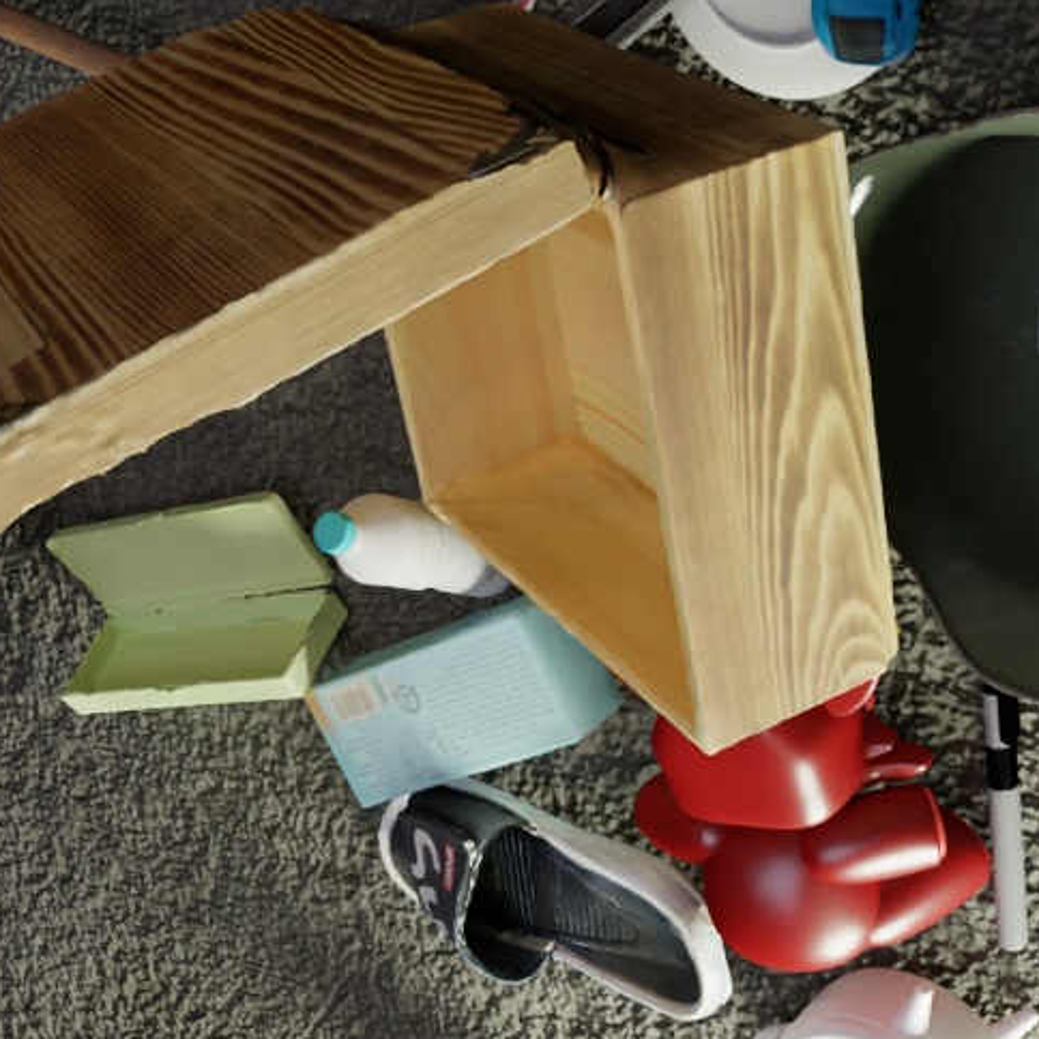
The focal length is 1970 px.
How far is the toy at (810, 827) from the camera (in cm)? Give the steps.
Edges: (659, 716), (813, 973)
Physical span parallel to the image plane ≈ 14.1 cm
Span in the image = √((813 − 659)² + (973 − 716)²) = 300 px
Distance from the camera = focal length × physical span ÷ span in the image = 1970 × 14.1 ÷ 300 = 92.6 cm
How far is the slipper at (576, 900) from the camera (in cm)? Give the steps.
Edges: (377, 834), (733, 985)
Physical span parallel to the image plane ≈ 20.9 cm
Span in the image = √((733 − 377)² + (985 − 834)²) = 387 px
Distance from the camera = focal length × physical span ÷ span in the image = 1970 × 20.9 ÷ 387 = 106.4 cm
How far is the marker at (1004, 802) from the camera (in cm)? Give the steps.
Edges: (1001, 692), (1011, 952)
Physical span parallel to the image plane ≈ 12.5 cm
Span in the image = √((1011 − 1001)² + (952 − 692)²) = 260 px
Distance from the camera = focal length × physical span ÷ span in the image = 1970 × 12.5 ÷ 260 = 94.7 cm
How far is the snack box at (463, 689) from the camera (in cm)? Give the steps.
Edges: (332, 755), (592, 652)
Physical span parallel to the image plane ≈ 15.0 cm
Span in the image = √((592 − 332)² + (755 − 652)²) = 280 px
Distance from the camera = focal length × physical span ÷ span in the image = 1970 × 15.0 ÷ 280 = 105.5 cm
